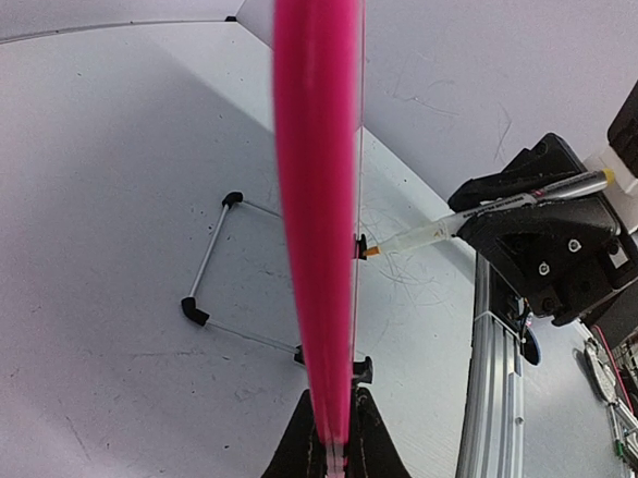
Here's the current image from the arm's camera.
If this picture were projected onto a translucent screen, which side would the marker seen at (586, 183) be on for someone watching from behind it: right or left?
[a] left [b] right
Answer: [a]
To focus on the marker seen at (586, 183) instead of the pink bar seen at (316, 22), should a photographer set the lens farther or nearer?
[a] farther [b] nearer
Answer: [a]
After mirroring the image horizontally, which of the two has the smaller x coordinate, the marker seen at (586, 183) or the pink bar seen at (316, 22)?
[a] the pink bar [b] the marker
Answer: [b]
